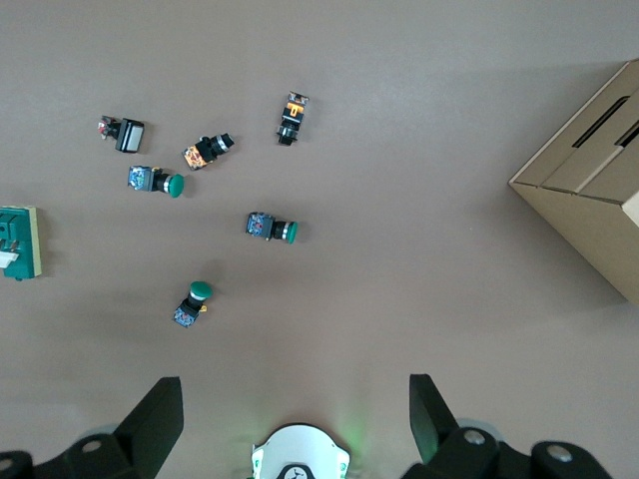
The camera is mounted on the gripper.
What distance is pixel (52, 122) from the camera at? Tell me briefly.

Somewhere near 0.613m.

Of pixel (529, 440) and pixel (415, 145), which one is farther from the camera? Tell me briefly.

Looks like pixel (529, 440).

Give me the direct distance from pixel (71, 326) to pixel (495, 287). Tell me briefly.

About 0.764m apart.

is the camera less than 1m away from pixel (71, 326)
Answer yes or no.

yes

Find the distance between pixel (582, 341) and the camera. Tell me briefly.

0.685m.

Camera-wise, pixel (284, 120) or pixel (495, 287), which is closer? Answer in a sentence.

Pixel (284, 120) sits closer.

If you measured straight from pixel (529, 440) to pixel (52, 122) with a ruler, what would you get? Answer in a sentence.

I'd say 1.017m.

